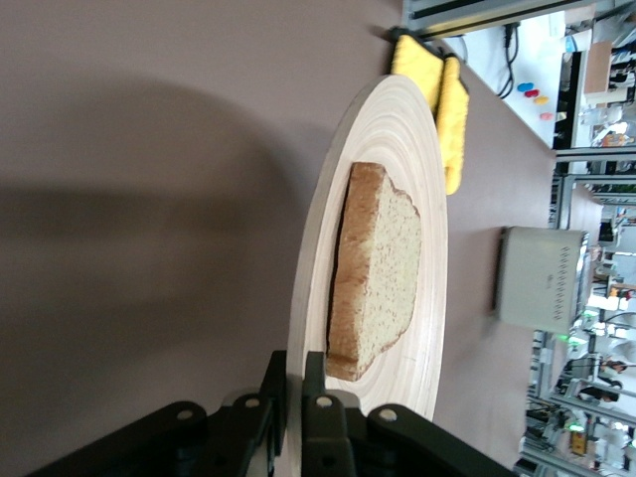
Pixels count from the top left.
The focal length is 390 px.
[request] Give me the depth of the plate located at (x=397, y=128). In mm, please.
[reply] 257 mm
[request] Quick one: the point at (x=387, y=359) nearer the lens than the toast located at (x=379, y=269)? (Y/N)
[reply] N
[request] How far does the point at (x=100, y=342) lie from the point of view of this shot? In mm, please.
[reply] 242 mm
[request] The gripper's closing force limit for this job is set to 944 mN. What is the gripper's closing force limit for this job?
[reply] 944 mN
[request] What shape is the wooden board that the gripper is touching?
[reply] The wooden board is round.
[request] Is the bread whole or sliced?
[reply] The bread is sliced.
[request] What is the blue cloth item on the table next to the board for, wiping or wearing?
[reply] The cloth item is yellow, not blue; its use isn't clear.
